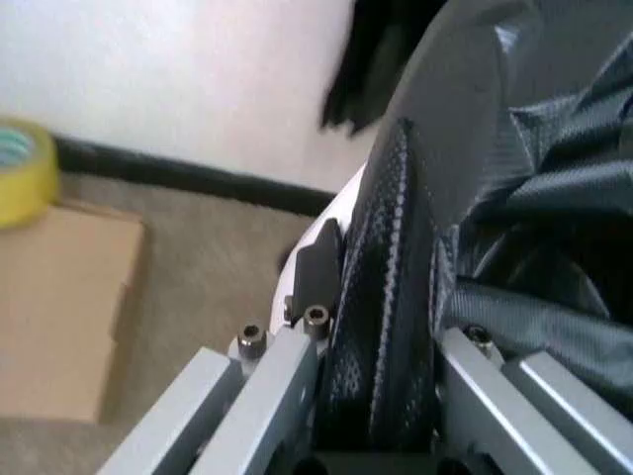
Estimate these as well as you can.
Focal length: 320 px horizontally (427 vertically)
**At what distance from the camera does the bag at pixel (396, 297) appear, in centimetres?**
8.0 cm

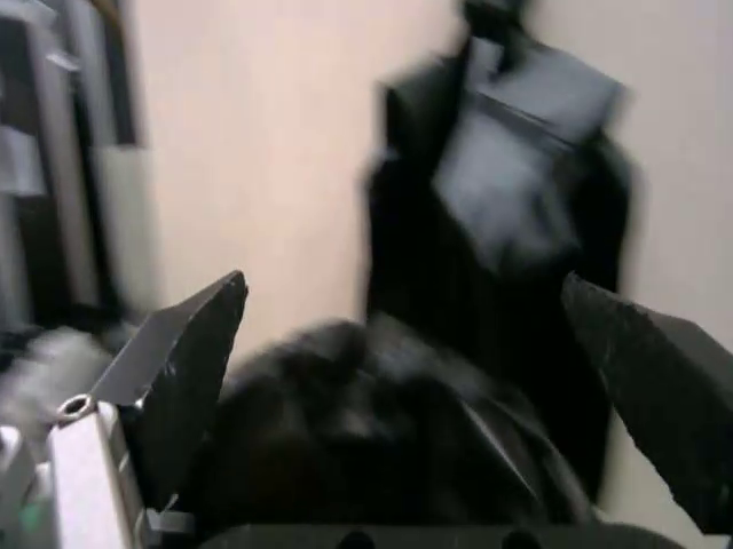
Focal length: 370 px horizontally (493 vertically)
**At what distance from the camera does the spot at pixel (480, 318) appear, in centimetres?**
42.0 cm

